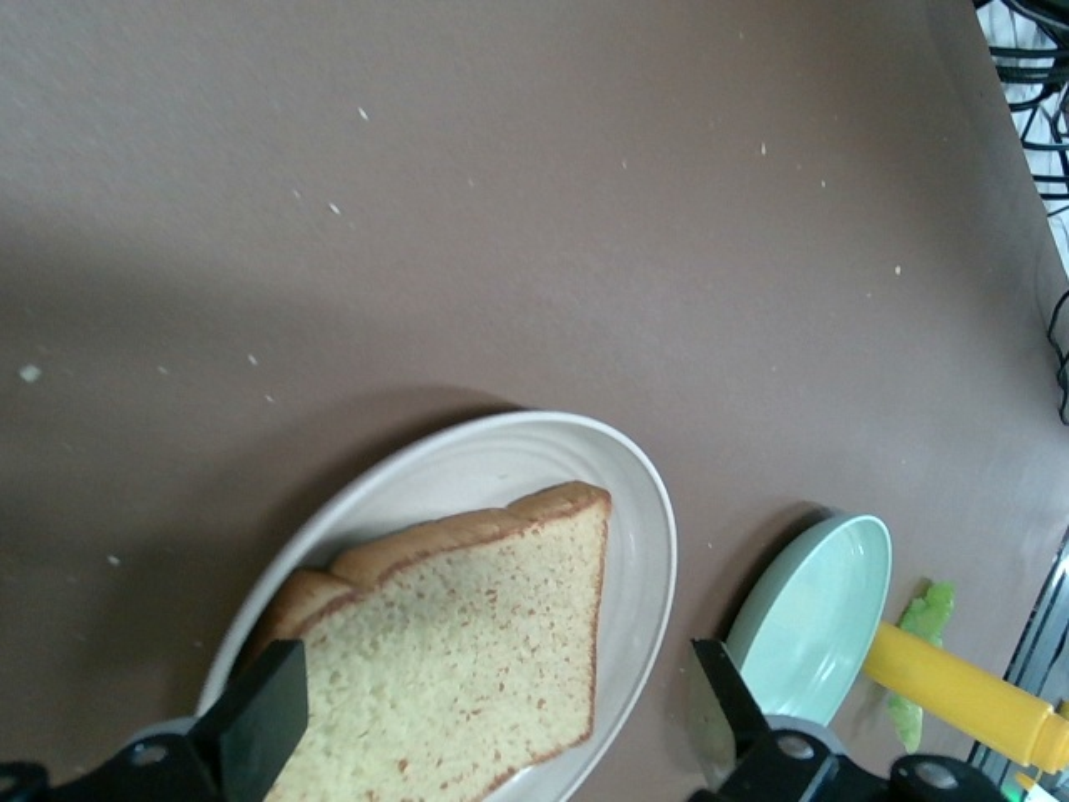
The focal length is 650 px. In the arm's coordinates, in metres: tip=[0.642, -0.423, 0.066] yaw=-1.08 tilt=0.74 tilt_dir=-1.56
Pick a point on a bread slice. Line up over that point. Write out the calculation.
Bread slice: at (455, 647)
Spot straight below the gripper: (411, 567)
Offset right in the picture ≈ 0.011 m
Offset up in the picture ≈ -0.037 m
Picture right, in the arm's axes = (cos(yaw), sin(yaw)) = (cos(-1.08), sin(-1.08)) = (0.471, -0.882)
Picture up, in the arm's axes = (-sin(yaw), cos(yaw)) = (0.882, 0.471)
Move = offset right × picture right + offset up × picture up = 0.011 × (0.471, -0.882) + (-0.037) × (0.882, 0.471) = (-0.027, -0.027) m
Target = tip + move = (0.642, -0.423) + (-0.027, -0.027) = (0.615, -0.450) m
Length of the move = √((-0.027)² + (-0.027)²) = 0.038 m
Lined up to begin with (within 0.02 m)? 0.038 ≥ 0.02, so no
